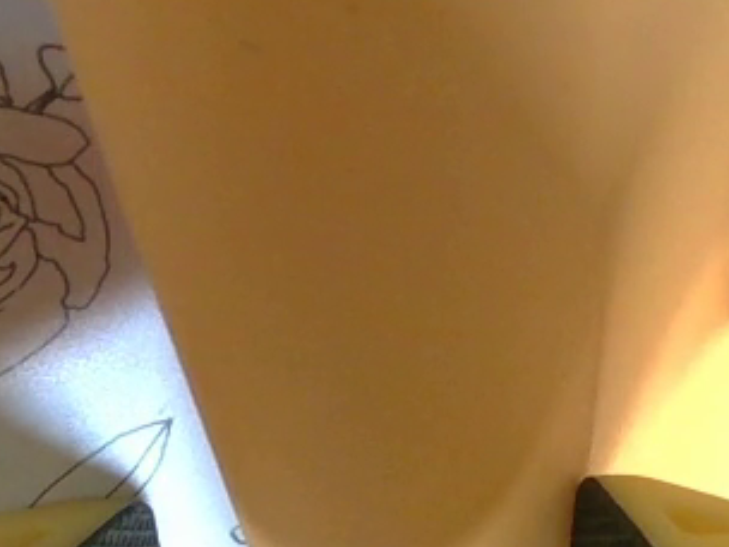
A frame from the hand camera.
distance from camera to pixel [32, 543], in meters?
That's 0.078 m.
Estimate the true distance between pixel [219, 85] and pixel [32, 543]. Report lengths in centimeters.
Approximately 4.1 cm.
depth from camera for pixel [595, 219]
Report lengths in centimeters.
The camera is 9.3 cm from pixel [595, 219].
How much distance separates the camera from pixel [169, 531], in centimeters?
I'd say 9.6 cm.
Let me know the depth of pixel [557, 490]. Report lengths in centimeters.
Estimated at 11.1 cm.
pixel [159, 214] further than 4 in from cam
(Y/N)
N
